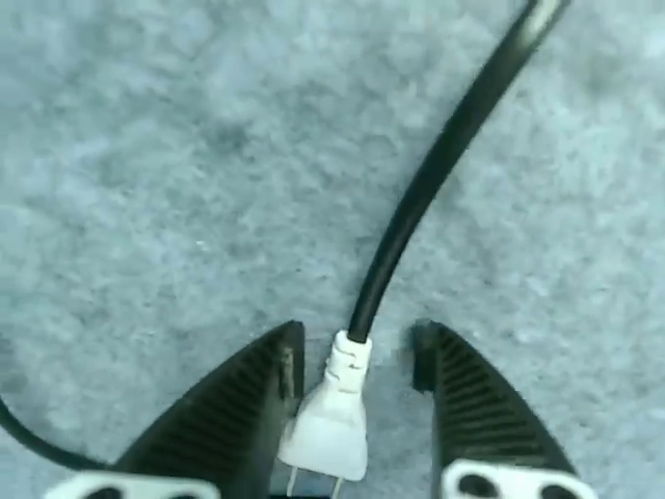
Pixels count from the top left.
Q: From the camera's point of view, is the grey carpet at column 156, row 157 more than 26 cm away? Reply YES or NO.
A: NO.
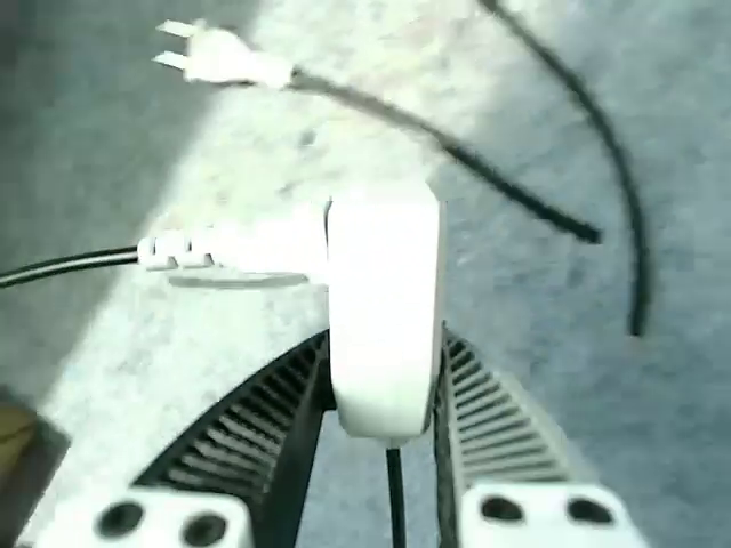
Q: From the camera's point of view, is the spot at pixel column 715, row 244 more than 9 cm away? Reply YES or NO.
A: YES.
